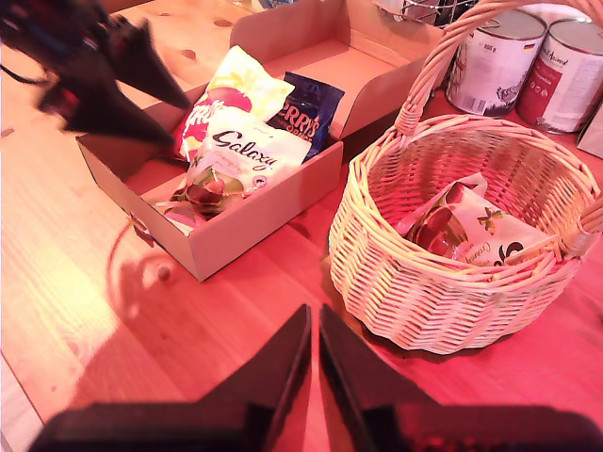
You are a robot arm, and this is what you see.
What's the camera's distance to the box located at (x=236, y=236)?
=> 0.395m
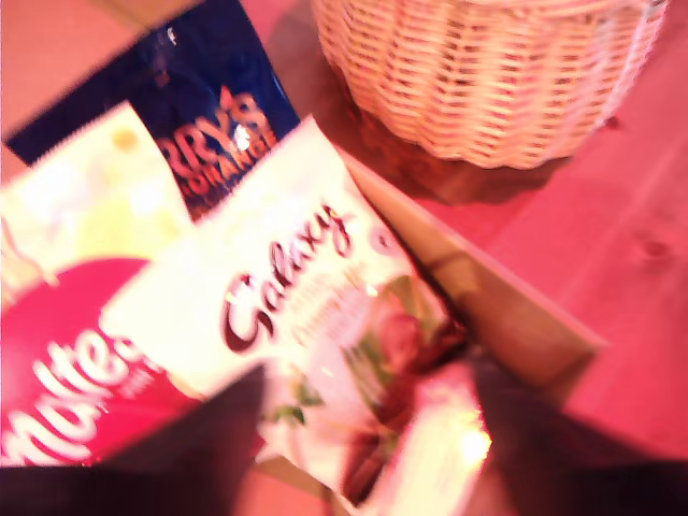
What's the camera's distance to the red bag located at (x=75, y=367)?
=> 0.168m
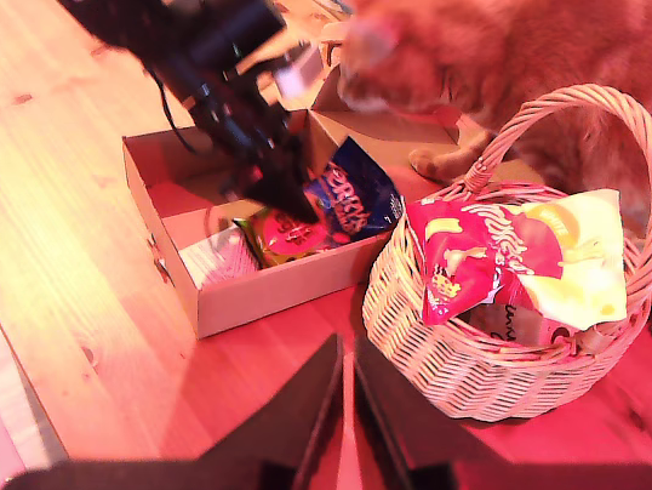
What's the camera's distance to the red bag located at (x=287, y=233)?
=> 0.510m
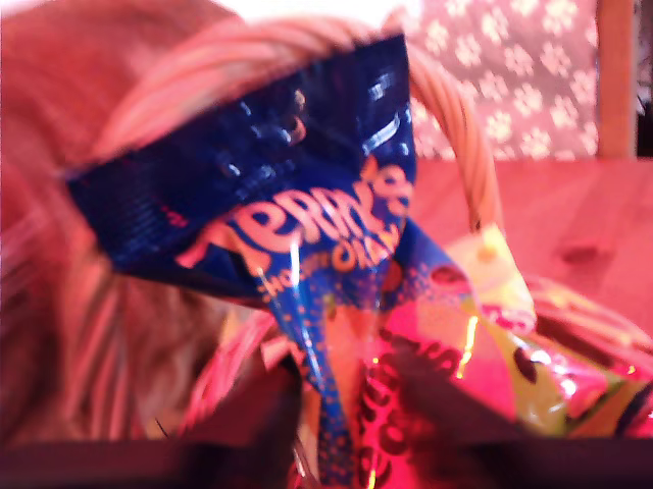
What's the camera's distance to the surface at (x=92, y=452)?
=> 0.057m
